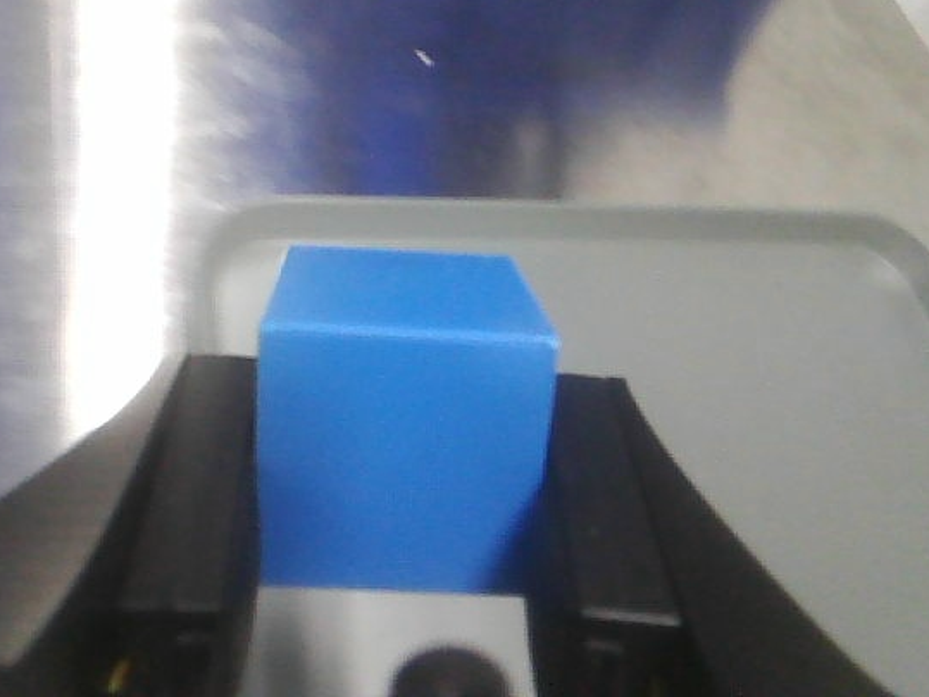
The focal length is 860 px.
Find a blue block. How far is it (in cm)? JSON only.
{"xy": [407, 376], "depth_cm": 9.6}
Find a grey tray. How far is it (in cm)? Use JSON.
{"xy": [774, 342], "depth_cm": 35.9}
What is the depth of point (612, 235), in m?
0.36
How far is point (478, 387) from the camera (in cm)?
9.8
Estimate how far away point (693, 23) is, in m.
0.48
